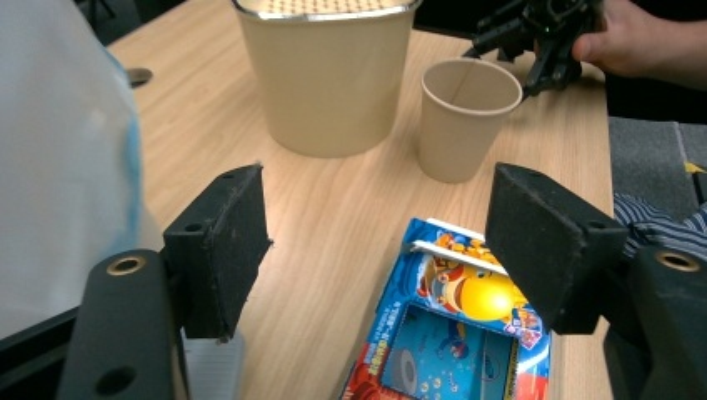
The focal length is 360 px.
* **the surface at (344, 120) depth:** 30.5 cm
* **nearer to lens (the surface at (60, 107) / the surface at (362, 385)):** the surface at (60, 107)
* **the surface at (200, 37) distance to camera:** 48.7 cm
* **more distant: the surface at (329, 50) or the surface at (210, 29):** the surface at (210, 29)
* **the surface at (489, 90) camera depth:** 29.8 cm
* **real distance the surface at (329, 50) to the surface at (210, 29):** 33.7 cm
